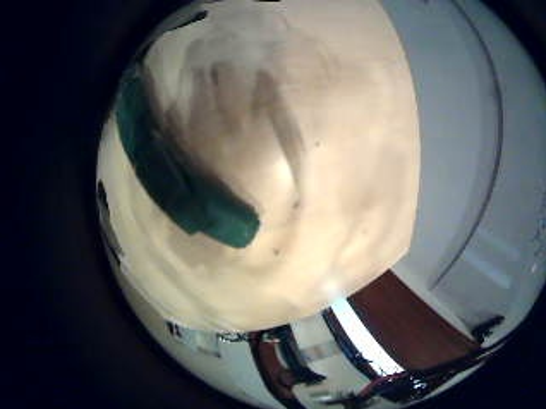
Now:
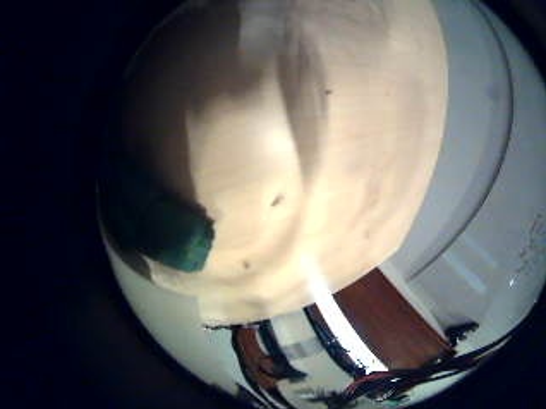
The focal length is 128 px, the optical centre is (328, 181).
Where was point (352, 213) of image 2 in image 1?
[344, 212]
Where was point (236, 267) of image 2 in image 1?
[268, 252]
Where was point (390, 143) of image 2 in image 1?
[361, 163]
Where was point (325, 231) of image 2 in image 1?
[327, 225]
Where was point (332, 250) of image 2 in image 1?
[335, 242]
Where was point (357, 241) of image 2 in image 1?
[356, 236]
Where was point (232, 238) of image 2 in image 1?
[269, 229]
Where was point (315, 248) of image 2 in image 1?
[321, 239]
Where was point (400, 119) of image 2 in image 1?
[366, 146]
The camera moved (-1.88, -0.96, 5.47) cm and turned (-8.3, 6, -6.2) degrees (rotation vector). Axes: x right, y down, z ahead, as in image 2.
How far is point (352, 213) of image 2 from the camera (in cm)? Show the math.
In image 1: (344, 212)
Lens distortion: small
Corrected for the turn = (344, 212) rotated by (8.3, -6, 6.2) degrees = (328, 194)
Disparity in x = 328 - 352 = -24 px
Pixels from centre = 328 - 328 = 0 px
Depth = (focal length * move right - pixels from centre * move ahead) / disparity = (128 * (-1.88) - 0 * 5.47) / (-24) = (-240.64 - 0) / (-24) = -240.64 / (-24) = 10.0 cm
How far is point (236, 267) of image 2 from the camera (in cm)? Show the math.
In image 1: (268, 252)
Lens distortion: too large to triangulate
Depth by eye: about 7.0 cm
